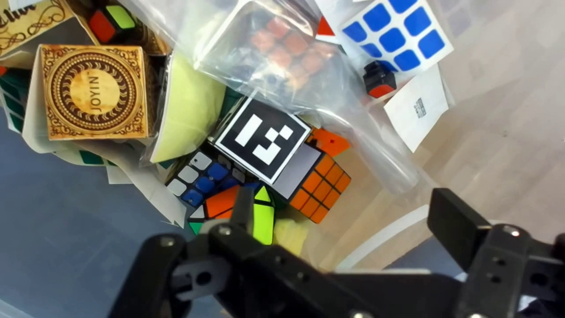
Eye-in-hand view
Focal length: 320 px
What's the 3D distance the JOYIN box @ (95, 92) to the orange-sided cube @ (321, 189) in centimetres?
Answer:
Close to 19.3 cm.
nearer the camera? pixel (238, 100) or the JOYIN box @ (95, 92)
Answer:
The JOYIN box @ (95, 92) sits closer.
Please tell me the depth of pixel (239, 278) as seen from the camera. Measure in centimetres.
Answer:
10.0 cm.
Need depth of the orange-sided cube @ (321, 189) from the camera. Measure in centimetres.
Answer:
Somewhere near 29.7 cm.
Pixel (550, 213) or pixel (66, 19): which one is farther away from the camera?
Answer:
Probably pixel (550, 213).
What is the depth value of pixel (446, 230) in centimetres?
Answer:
Depth: 14.4 cm.
